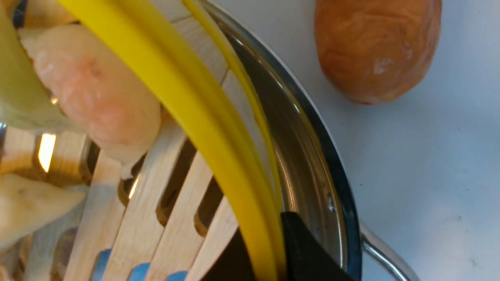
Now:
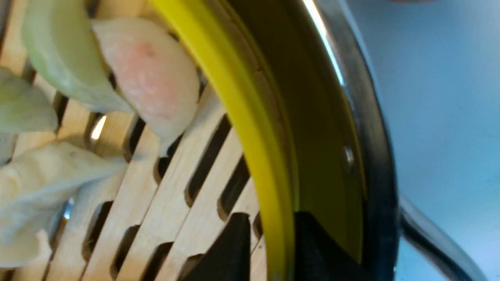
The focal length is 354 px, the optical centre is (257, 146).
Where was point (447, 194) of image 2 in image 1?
[412, 232]
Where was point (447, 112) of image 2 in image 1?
[404, 173]
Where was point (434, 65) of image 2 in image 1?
[392, 141]
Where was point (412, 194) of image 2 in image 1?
[386, 232]
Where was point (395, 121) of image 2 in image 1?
[369, 179]
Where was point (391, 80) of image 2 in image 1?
[364, 152]
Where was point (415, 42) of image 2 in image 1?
[377, 127]
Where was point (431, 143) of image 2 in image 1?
[396, 194]
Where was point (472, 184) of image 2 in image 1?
[429, 224]
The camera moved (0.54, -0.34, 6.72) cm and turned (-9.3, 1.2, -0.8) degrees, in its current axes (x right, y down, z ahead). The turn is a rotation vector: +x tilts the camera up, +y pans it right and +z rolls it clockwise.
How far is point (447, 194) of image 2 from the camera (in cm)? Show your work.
Match in image 1: (412, 232)
Lens distortion: small
Corrected for the turn = (412, 232) rotated by (9.3, -1.2, 0.8) degrees = (399, 174)
Disparity in x = 399 - 447 = -48 px
Pixels from centre = 399 - 257 = 142 px
Depth = (focal length * move right - pixels from centre * move ahead) / disparity = (354 * 0.54 - 142 * 6.72) / (-48) = (191.16 - 954.24) / (-48) = -763.08 / (-48) = 15.9 cm
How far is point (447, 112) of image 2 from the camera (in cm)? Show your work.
Match in image 1: (404, 173)
Lens distortion: small
Corrected for the turn = (404, 173) rotated by (9.3, -1.2, 0.8) degrees = (395, 117)
Disparity in x = 395 - 447 = -52 px
Pixels from centre = 395 - 257 = 138 px
Depth = (focal length * move right - pixels from centre * move ahead) / disparity = (354 * 0.54 - 138 * 6.72) / (-52) = (191.16 - 927.36) / (-52) = -736.2 / (-52) = 14.2 cm
